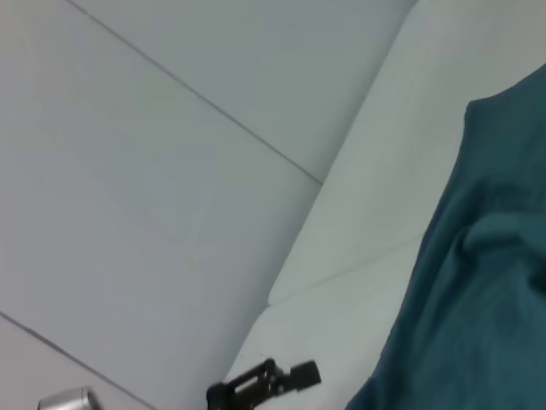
Is the point at 47,233 out past 500mm from the camera? Write 1 for yes and 0 for no. -> 1
Based on this photo, what's the distance between the point at 245,120 and the point at 236,286? Use a full sentence. -> A string stretched from the point at 245,120 to the point at 236,286 would measure 236mm.
Quick sanity check: the point at 24,60 more than 2200mm out from the camera? Write 1 for yes and 0 for no. -> 0
Estimate the camera's range to the point at 236,286. Tell me briefly. -> The point at 236,286 sits 1059mm from the camera.
Of the two, the point at 245,120 and the point at 314,261, which is closest to the camera? Use a full sentence. -> In the depth comparison of the point at 245,120 and the point at 314,261, the closer one is the point at 314,261.
Please report the distance between the lens and the point at 87,136. Use a full sentence. -> The distance between the lens and the point at 87,136 is 1031mm.
